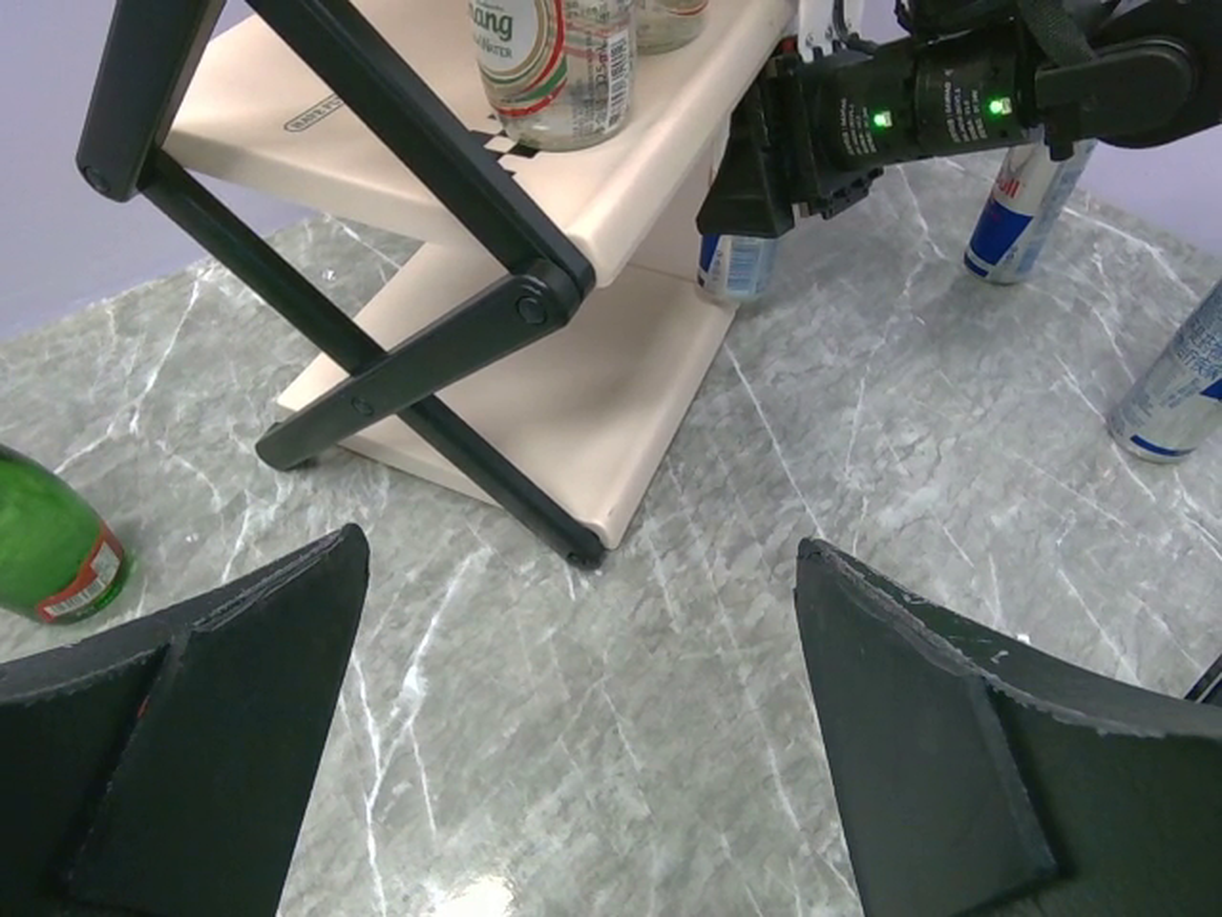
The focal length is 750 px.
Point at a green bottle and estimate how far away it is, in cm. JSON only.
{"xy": [65, 564], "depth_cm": 40.1}
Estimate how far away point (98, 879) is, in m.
0.07
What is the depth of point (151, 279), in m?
0.62
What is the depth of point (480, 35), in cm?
28.5
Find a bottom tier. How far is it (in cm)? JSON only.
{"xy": [583, 409], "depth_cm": 49.4}
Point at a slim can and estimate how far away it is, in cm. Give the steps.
Position in the image: (736, 262)
Edge pixels: (700, 266), (772, 272)
Size in the image = √((772 - 700)² + (272 - 266)²) = 72 px
Actual size ≈ 5.0 cm
Depth = focal length × actual size / size in the image = 750 × 5.0 / 72 = 52.1 cm
